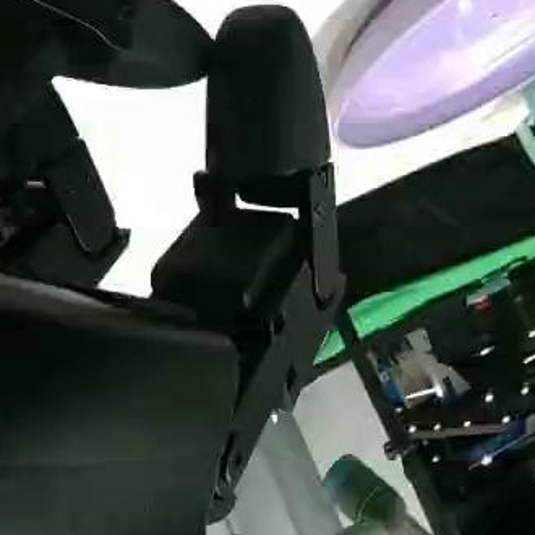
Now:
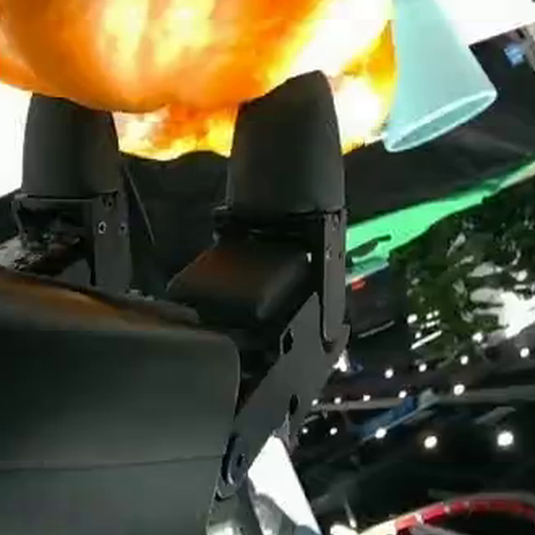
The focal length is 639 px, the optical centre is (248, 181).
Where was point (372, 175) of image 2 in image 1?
[511, 204]
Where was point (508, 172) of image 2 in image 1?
out of view
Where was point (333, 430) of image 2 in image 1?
[435, 458]
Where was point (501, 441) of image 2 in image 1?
out of view
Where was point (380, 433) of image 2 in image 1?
[485, 461]
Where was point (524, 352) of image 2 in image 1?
out of view
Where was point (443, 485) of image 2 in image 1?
out of view
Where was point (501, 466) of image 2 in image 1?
out of view
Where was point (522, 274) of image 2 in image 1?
out of view
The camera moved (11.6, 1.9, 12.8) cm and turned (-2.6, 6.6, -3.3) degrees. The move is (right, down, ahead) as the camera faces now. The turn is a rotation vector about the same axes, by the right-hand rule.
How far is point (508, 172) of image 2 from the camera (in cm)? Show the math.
Same point in image 1: out of view, so can't triangulate
Depth by eye ≈ 94.7 cm
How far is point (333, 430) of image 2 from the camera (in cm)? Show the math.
Same point in image 1: (435, 458)
Lens distortion: small
Without the rotation = (435, 458) rotated by (2.6, -6.6, 3.3) degrees = (340, 426)
Parallax in x = 340 − 333 = 7 px, too small to triangulate
Depth by eye ≈ 488.9 cm
